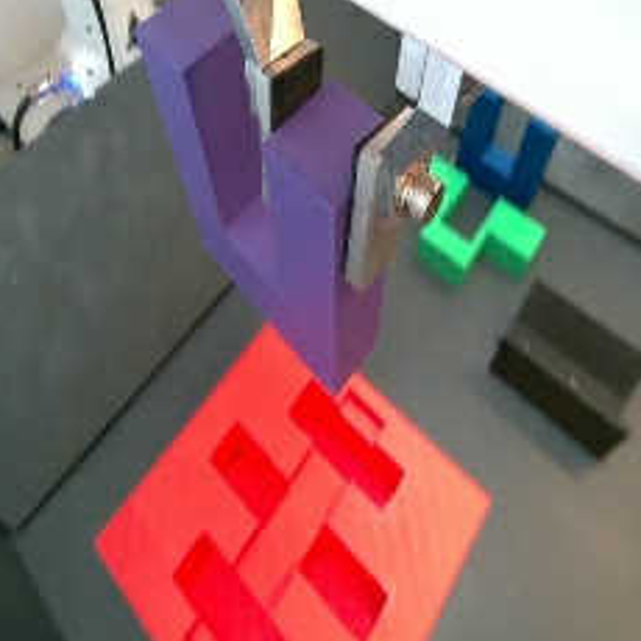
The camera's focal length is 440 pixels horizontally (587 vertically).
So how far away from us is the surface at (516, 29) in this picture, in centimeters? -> That's 6.6 cm.
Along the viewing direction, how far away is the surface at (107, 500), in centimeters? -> That's 41.2 cm.
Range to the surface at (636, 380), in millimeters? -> Looks like 444 mm.
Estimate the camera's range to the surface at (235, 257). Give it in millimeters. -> Close to 217 mm.
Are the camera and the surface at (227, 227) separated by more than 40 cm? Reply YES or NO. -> NO
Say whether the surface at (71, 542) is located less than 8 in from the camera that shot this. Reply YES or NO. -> NO
